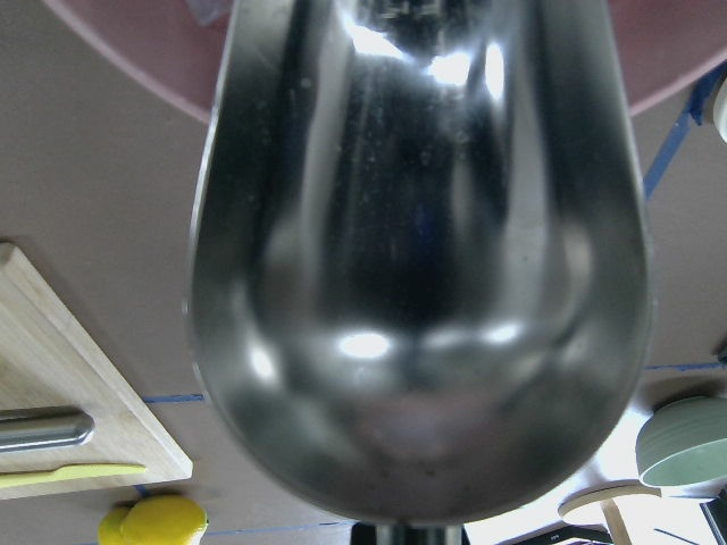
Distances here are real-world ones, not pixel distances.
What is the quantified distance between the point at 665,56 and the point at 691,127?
0.518 ft

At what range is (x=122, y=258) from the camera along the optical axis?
0.306 meters

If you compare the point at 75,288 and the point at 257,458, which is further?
the point at 75,288

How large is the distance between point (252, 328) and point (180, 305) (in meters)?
0.240

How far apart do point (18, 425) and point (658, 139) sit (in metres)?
0.468

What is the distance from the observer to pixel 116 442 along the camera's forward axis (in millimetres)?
455

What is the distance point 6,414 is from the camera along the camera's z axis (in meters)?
0.400

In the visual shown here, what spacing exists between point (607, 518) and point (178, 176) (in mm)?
799

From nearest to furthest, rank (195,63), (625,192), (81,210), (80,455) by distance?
(625,192) → (195,63) → (81,210) → (80,455)

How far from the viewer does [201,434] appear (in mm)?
492

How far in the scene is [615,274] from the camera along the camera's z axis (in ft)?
0.325

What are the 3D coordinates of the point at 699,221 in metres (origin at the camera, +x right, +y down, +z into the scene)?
(0.209, -0.031, 0.327)

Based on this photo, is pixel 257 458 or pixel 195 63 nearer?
pixel 257 458

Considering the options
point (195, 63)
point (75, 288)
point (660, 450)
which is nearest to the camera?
point (195, 63)

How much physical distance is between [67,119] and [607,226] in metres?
0.232

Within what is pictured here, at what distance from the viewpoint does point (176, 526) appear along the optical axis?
1.906 ft

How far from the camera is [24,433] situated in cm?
39.1

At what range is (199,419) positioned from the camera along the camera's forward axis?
1.541ft

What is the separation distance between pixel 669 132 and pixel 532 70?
19.7 cm

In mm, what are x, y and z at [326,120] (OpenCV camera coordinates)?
(-10, -39, 136)

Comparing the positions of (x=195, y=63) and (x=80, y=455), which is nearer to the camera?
(x=195, y=63)

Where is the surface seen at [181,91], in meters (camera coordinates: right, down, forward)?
(-0.044, -0.043, 0.127)

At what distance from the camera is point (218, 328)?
0.369ft
